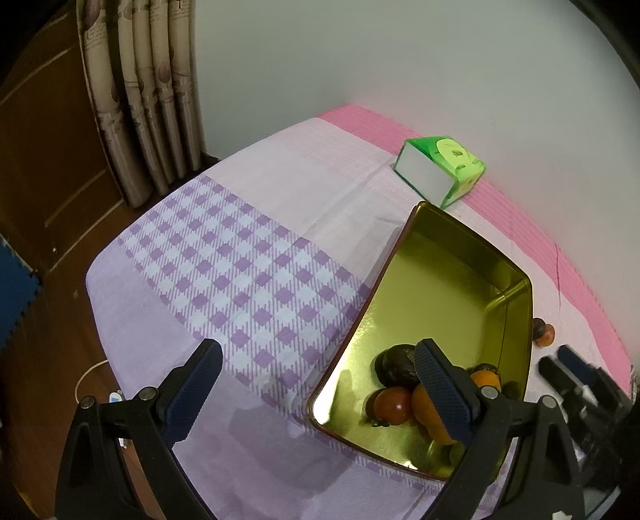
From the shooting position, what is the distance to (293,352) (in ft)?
0.614

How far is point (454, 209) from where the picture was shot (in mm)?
322

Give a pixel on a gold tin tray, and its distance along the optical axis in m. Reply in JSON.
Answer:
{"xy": [440, 280], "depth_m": 0.246}

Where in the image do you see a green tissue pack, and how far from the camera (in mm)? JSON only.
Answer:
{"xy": [440, 170], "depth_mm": 275}

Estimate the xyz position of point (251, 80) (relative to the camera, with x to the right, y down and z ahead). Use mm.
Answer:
(-201, -577, 553)

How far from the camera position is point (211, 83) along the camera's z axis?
0.633 m

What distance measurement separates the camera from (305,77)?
475 mm

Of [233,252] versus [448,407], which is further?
[233,252]

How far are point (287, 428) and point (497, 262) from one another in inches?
10.80

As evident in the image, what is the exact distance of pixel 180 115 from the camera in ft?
2.382

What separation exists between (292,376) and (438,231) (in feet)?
0.704

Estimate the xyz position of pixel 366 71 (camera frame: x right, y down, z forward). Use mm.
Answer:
(103, -430, 391)

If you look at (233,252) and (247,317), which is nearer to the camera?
(247,317)

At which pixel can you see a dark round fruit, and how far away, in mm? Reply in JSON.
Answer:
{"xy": [395, 362], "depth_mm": 171}

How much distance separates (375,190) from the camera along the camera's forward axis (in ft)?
1.000

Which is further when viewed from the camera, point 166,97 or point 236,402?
point 166,97

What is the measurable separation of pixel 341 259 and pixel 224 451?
200 millimetres

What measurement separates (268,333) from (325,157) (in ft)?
0.850

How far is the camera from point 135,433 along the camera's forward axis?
0.143 ft

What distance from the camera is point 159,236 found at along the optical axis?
221 millimetres
